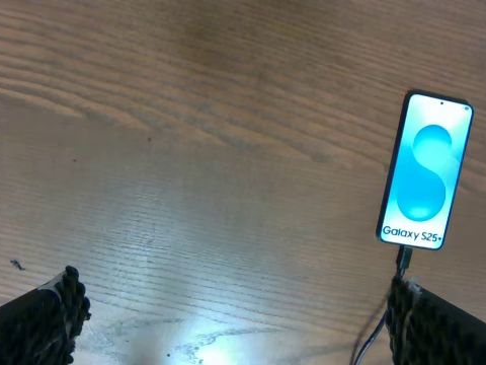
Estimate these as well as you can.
### Tool tip moves 10 centimeters along its heading. Still short of the phone at [432, 135] afterwards?
Options: Yes | No
Yes

### Left of the end effector or right of it, where's the phone at [432, 135]?
Options: left | right
right

